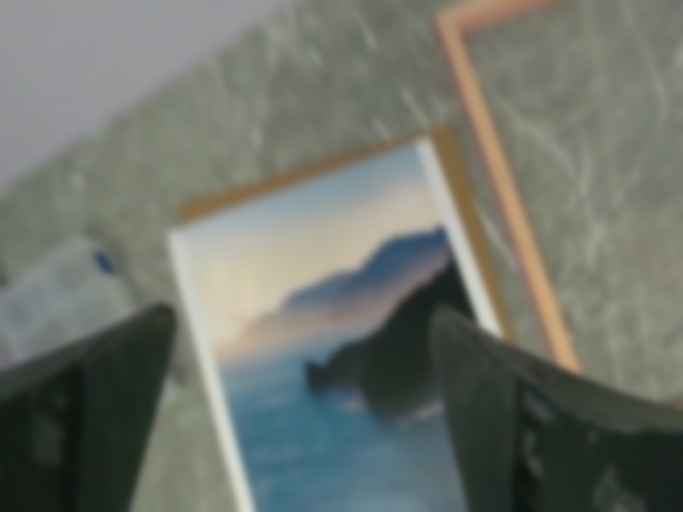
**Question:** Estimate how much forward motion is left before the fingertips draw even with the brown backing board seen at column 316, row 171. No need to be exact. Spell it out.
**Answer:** thirty centimetres

